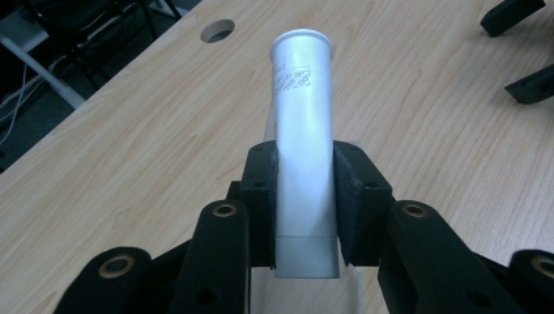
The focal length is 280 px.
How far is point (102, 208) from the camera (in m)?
0.266
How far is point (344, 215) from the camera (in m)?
0.087
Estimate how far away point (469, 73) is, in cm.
24.7
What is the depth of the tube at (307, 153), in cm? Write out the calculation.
Actual span: about 2.0 cm
Edges: (277, 154), (333, 153)
Apparent span = sqrt((333 - 277)^2 + (154 - 153)^2) = 56 px
Distance = focal length * actual span / apparent span = 280 * 2.0 / 56 = 10.0 cm
